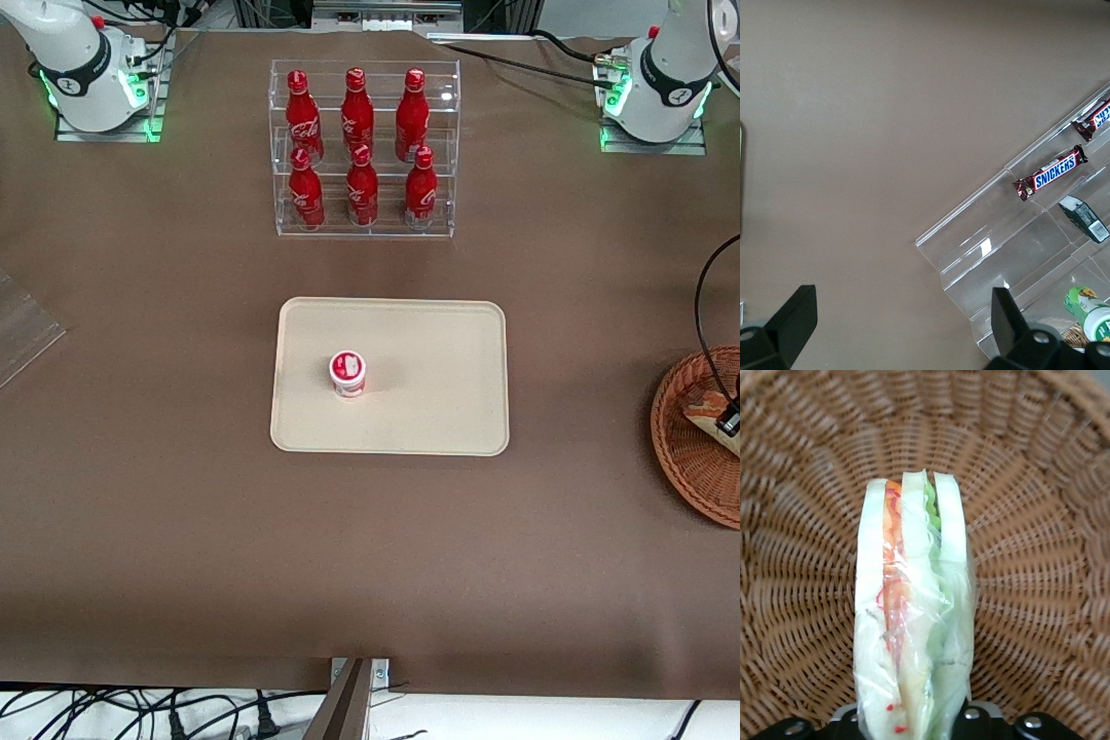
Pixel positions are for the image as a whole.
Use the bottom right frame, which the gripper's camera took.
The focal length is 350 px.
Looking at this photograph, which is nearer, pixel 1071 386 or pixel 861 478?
pixel 1071 386

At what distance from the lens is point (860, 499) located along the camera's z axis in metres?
0.230

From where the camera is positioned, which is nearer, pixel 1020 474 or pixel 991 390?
pixel 991 390

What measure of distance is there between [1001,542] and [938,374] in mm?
106

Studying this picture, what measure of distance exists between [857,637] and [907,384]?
0.529ft

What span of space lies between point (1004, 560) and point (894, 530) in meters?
0.115

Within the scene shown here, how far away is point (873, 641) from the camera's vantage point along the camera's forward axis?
0.112 metres

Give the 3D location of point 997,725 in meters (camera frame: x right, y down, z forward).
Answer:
(0.024, 0.056, 0.113)

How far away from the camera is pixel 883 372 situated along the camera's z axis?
20.6 cm

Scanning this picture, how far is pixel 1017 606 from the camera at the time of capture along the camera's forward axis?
0.729 ft

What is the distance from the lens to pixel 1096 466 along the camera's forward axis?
0.622ft

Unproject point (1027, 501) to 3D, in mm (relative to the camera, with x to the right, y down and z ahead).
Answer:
(65, -33, 219)

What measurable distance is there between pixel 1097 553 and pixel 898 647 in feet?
0.502

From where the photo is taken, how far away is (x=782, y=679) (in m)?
0.238

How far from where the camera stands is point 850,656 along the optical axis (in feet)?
0.759

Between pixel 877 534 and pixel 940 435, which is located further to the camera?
pixel 940 435

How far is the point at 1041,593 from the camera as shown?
0.220m

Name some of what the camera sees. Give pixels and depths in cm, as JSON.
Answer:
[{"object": "sandwich", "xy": [915, 625], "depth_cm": 11.2}, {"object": "reddish-brown wicker basket", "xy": [1078, 560], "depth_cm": 21.7}]
